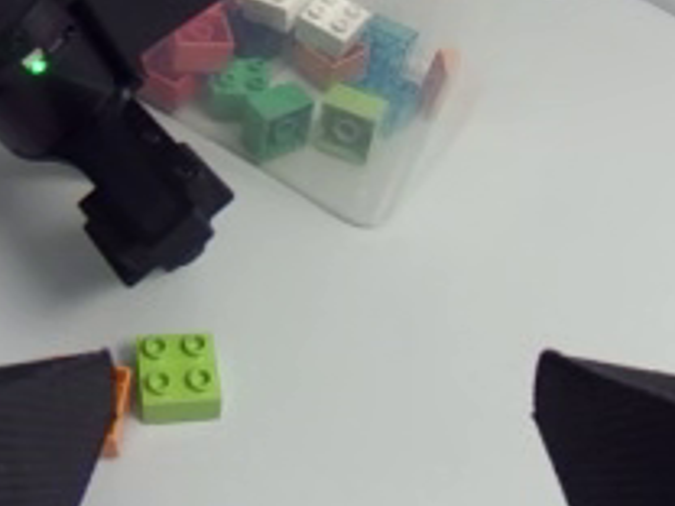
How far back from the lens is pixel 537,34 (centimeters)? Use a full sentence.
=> From the viewpoint of this photo, pixel 537,34 is 52.9 centimeters away.
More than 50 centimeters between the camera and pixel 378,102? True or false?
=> false
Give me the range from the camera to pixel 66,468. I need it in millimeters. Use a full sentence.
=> Pixel 66,468 appears at a camera distance of 89 millimeters.
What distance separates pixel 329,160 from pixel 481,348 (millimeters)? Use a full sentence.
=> Measured in 3D, the distance from pixel 329,160 to pixel 481,348 is 115 millimeters.
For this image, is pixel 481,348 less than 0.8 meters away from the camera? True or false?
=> true
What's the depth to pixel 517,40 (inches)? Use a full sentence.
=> From where the picture was taken, pixel 517,40 is about 20.3 inches away.
